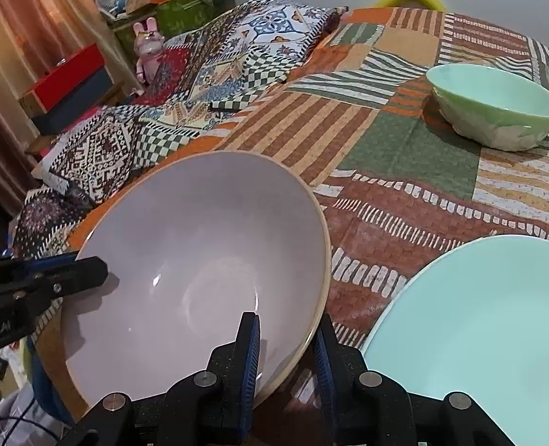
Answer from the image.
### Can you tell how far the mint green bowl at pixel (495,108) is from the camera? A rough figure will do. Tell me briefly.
I'd say 7 inches.

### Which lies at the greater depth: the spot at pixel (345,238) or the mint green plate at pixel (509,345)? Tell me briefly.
It's the spot at pixel (345,238).

